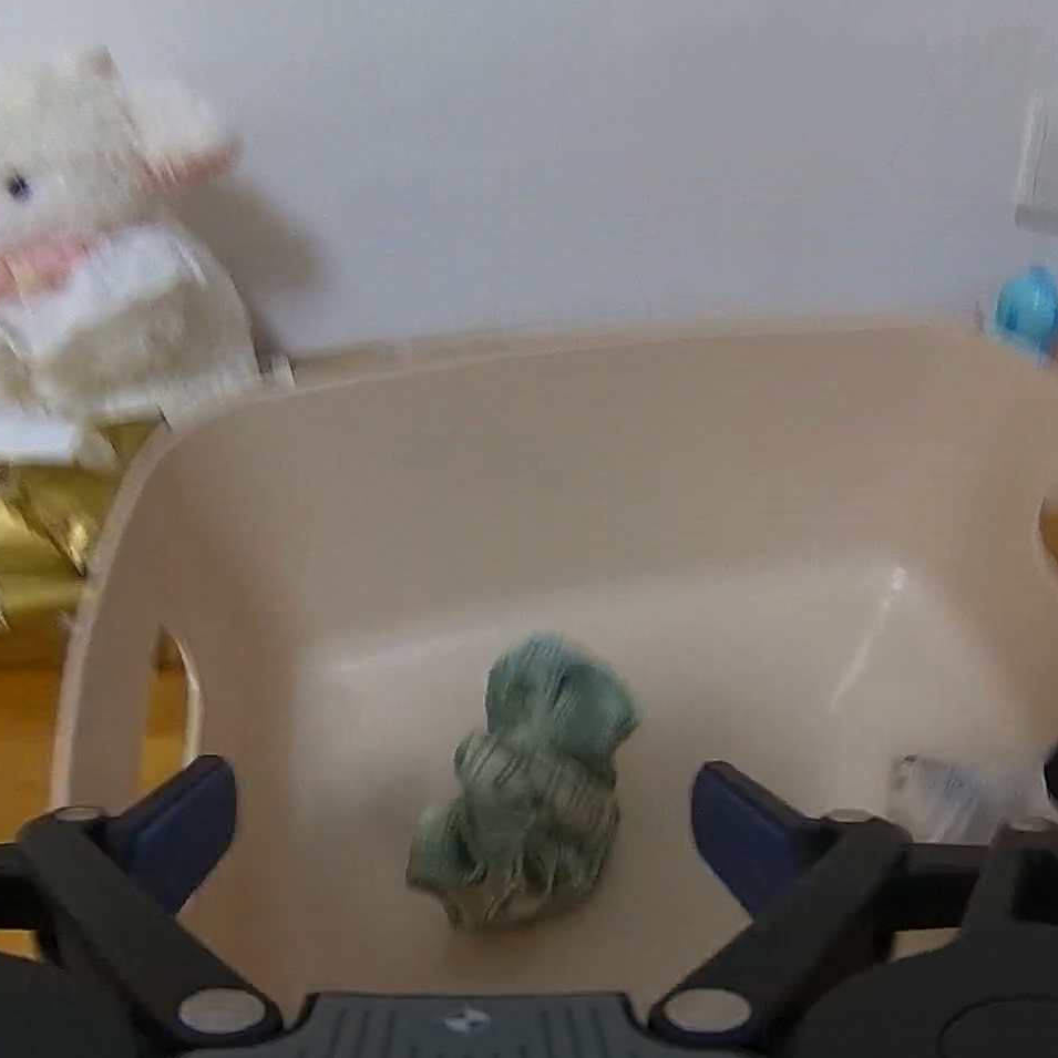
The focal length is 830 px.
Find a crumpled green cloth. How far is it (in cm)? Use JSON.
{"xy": [525, 802], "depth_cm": 20.9}
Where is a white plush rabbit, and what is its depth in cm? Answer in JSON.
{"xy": [91, 237], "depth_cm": 32.5}
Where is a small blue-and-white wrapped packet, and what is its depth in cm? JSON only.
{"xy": [952, 790], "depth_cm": 22.7}
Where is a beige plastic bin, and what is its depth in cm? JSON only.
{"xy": [688, 425], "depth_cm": 27.2}
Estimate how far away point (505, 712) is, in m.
0.234
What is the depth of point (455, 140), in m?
0.415
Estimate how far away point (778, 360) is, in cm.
26.1
